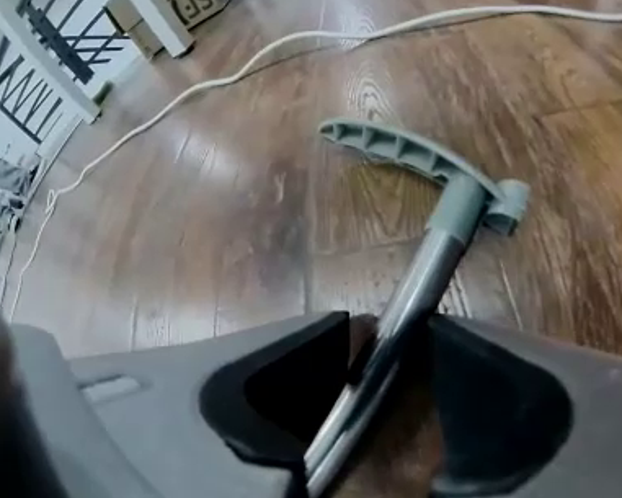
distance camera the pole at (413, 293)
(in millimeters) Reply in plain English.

The pole at (413, 293) lies at roughly 102 mm from the camera.

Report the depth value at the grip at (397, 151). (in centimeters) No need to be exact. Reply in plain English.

The grip at (397, 151) is at a depth of 12 cm.

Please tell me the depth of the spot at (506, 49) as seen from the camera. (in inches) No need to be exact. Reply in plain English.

Along the camera's viewing axis, the spot at (506, 49) is 5 in out.

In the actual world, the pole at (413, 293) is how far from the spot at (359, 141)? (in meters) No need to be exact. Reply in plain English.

Taking depth into account, the pole at (413, 293) and the spot at (359, 141) are 0.09 m apart.

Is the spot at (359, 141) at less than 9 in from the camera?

Yes

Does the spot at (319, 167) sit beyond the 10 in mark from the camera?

No

